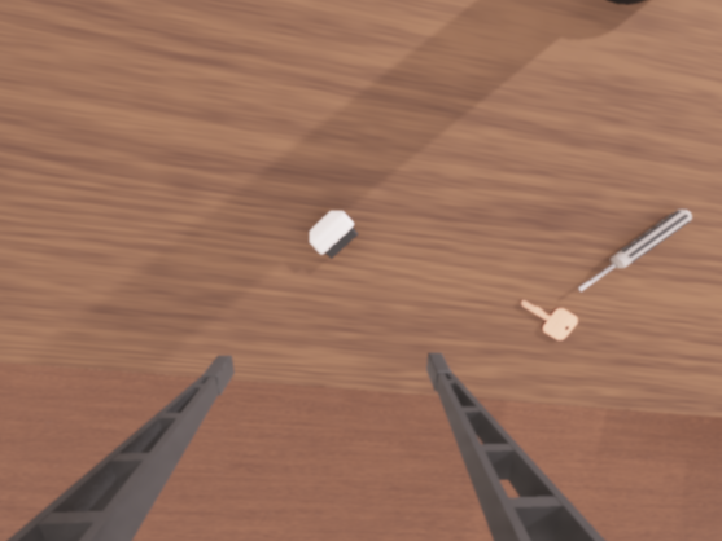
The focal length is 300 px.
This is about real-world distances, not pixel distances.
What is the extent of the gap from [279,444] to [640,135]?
5.015 feet

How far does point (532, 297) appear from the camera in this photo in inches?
10.81

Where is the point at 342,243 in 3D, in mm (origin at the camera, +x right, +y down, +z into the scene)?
(-15, -21, 243)

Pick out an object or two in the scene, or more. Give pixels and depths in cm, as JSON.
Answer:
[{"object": "screwdriver", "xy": [644, 242], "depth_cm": 25.4}, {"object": "key", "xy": [554, 320], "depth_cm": 27.8}, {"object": "plug", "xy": [332, 233], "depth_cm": 23.8}]

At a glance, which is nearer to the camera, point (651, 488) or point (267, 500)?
point (267, 500)

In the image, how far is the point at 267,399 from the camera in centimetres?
127.2

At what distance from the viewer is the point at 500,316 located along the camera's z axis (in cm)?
27.8

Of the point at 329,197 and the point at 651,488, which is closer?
the point at 329,197

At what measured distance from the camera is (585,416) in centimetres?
138.2

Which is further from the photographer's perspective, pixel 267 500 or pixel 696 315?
pixel 267 500

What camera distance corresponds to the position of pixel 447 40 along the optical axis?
8.68 inches

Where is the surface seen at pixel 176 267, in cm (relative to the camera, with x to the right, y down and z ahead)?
(-15.2, -0.2, 25.2)

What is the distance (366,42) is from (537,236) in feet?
0.667

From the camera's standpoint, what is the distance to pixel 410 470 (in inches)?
55.55

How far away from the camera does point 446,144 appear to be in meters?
0.238

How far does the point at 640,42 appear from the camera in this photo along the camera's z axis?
8.92 inches

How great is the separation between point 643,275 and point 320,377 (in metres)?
0.314

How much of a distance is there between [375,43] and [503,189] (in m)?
0.146
